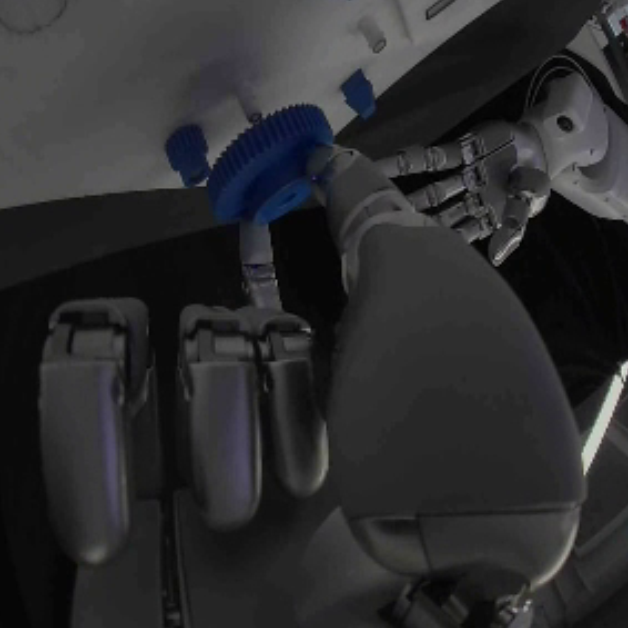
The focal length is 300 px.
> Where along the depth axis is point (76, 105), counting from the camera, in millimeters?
80 millimeters
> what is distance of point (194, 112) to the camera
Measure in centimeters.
13.0 centimeters
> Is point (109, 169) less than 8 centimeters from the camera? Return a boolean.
false
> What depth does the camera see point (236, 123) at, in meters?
0.161 meters
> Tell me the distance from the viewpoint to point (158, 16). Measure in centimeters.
7.3 centimeters
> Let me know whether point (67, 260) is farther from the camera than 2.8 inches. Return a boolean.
true
